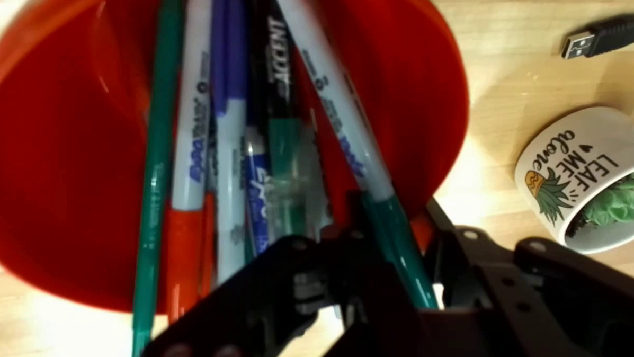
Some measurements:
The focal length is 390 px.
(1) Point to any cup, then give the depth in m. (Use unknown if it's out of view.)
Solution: x=50, y=195, 0.143 m
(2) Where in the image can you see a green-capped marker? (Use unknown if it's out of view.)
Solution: x=337, y=105
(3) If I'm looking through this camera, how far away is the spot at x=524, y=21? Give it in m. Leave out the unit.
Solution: 0.190
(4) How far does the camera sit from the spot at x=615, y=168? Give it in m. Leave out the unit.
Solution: 0.200
